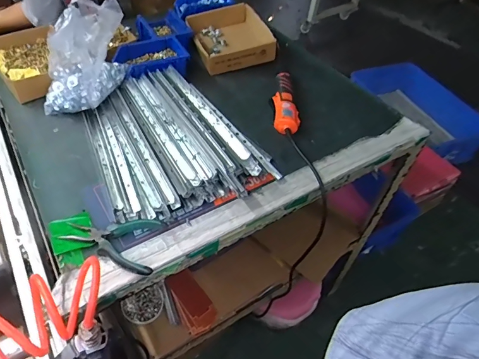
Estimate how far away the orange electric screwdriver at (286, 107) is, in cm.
79.2
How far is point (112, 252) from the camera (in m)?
0.53
